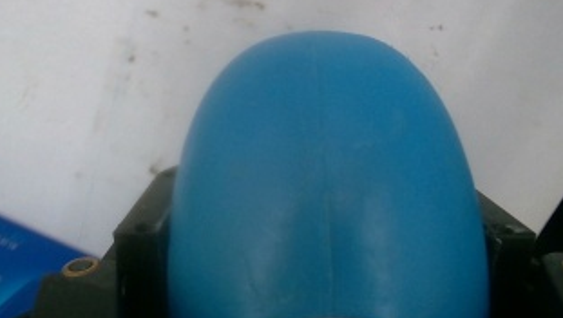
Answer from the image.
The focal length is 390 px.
the surface at <29, 136> depth from viewpoint:
275 mm
distance to the surface at <46, 174> minus distance to the surface at <408, 138>:
204 mm
the surface at <504, 181> depth estimate:
259 mm
lens-to-surface at <125, 147> distance:
271 mm
